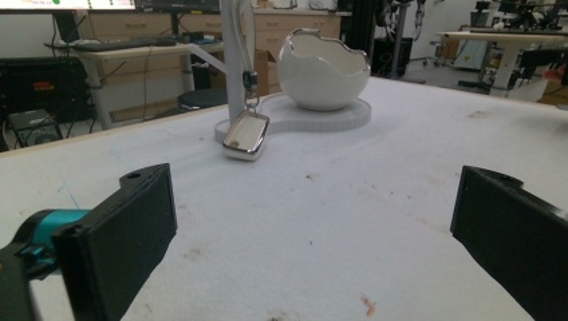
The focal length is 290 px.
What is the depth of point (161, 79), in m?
1.92
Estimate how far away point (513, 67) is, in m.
1.71
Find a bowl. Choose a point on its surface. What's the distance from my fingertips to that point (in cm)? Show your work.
Where the fingertips would meet: at (308, 179), depth ≈ 11.4 cm
Bowl: at (323, 67), depth ≈ 36.8 cm
Ahead = object depth − fingertip depth = 36.8 − 11.4 = 25.4 cm
Right of the fingertips ≈ 4.0 cm
Down from the fingertips ≈ -12.5 cm
Straight-line distance = √(ahead² + right² + down²) = √(25.4² + 4.0² + (-12.5)²) = 28.6 cm
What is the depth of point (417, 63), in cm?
457.1
